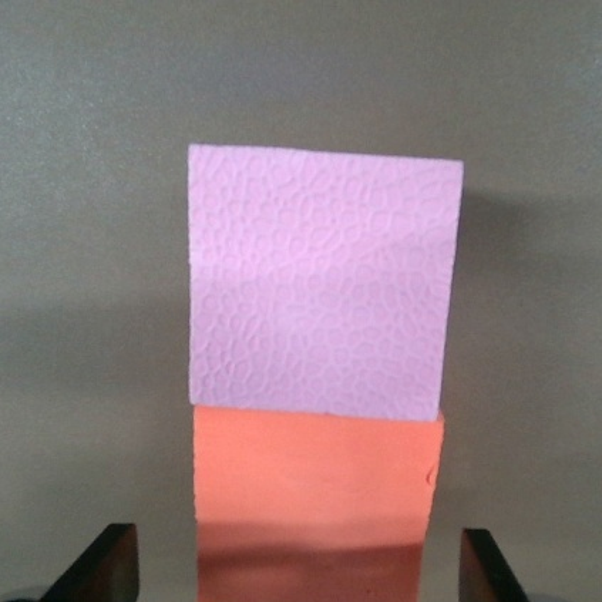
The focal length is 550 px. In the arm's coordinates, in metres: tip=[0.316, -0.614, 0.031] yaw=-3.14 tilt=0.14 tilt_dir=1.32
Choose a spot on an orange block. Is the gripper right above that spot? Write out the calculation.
Orange block: at (313, 520)
Spot straight below the gripper: (300, 556)
Error right in the picture ≈ 0.006 m
Error up in the picture ≈ 0.023 m
Picture right, in the arm's axes = (cos(yaw), sin(yaw)) = (cos(-3.14), sin(-3.14)) = (-1.000, -0.002)
Picture up, in the arm's axes = (-sin(yaw), cos(yaw)) = (0.002, -1.000)
Move = error right × picture right + error up × picture up = 0.006 × (-1.000, -0.002) + 0.023 × (0.002, -1.000) = (-0.006, -0.023) m
New position = tip + move = (0.316, -0.614) + (-0.006, -0.023) = (0.310, -0.637) m
Distance to move = √((-0.006)² + (-0.023)²) = 0.024 m
Lined up (within 0.02 m)? 0.024 ≥ 0.02, so no
